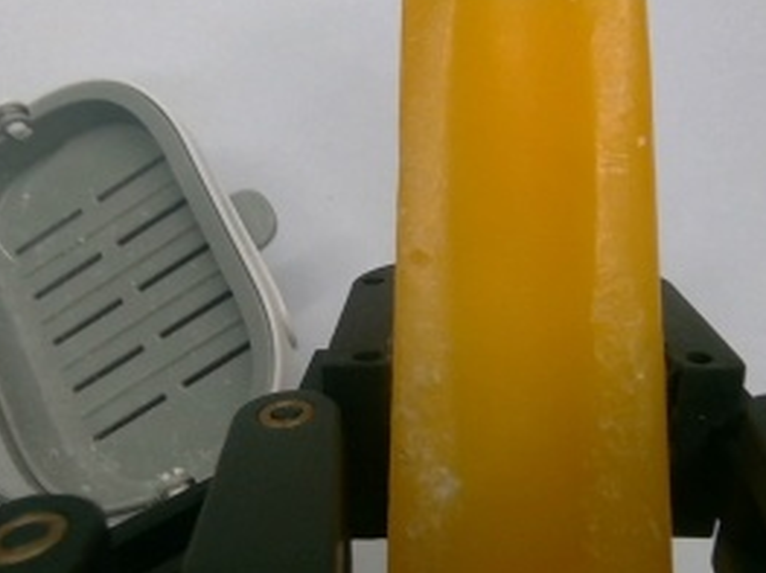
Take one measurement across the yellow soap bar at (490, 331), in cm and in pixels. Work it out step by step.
True span ≈ 3.1 cm
Endpoints: (394, 331), (659, 331)
Span in the image = 659 - 394 = 265 px
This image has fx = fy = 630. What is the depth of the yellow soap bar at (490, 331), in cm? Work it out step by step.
Distance from the camera = focal length * true span / span in the image = 630 * 3.1 / 265 = 7.4 cm
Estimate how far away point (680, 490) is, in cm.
8.4
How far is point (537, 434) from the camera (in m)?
0.071
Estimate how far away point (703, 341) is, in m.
0.085
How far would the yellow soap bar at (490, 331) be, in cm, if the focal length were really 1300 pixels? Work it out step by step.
Distance from the camera = focal length * true span / span in the image = 1300 * 3.1 / 265 = 15.2 cm
